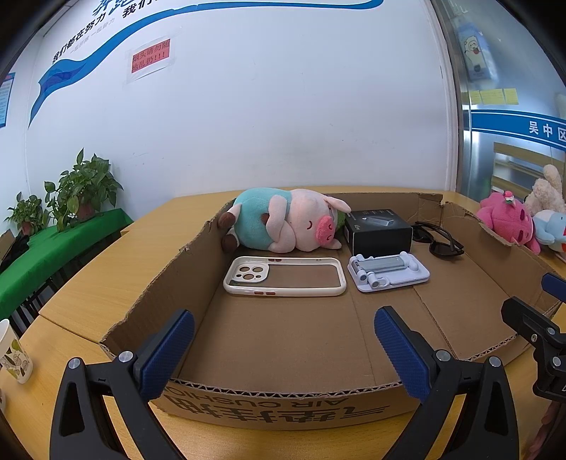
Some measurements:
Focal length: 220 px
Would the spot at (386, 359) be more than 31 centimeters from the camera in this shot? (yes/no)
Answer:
No.
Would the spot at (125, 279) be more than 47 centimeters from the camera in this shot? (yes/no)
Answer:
No.
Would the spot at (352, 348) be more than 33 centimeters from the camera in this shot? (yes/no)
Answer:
No.
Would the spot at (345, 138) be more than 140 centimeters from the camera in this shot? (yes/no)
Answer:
No.
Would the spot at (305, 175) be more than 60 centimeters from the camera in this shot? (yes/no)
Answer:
Yes.
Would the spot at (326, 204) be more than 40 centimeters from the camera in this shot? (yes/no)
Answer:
No.
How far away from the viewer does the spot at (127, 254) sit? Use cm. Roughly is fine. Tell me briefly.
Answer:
Somewhere near 38 centimeters.
